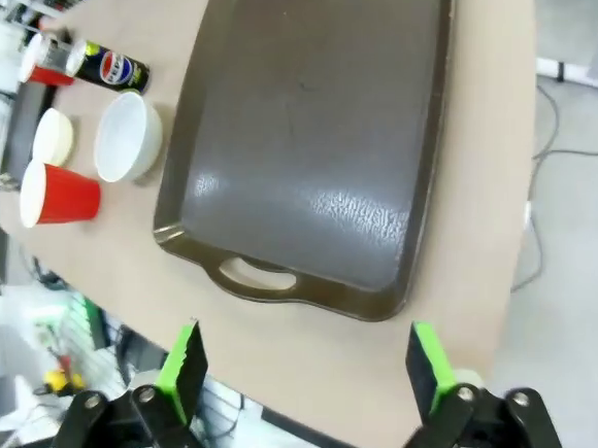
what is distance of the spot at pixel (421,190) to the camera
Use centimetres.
27.3 centimetres
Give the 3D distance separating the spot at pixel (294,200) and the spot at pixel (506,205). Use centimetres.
18.2 centimetres
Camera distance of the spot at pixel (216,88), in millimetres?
399 millimetres
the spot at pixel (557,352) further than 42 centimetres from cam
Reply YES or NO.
YES
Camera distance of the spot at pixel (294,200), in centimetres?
33.8 centimetres
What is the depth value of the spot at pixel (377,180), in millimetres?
300 millimetres
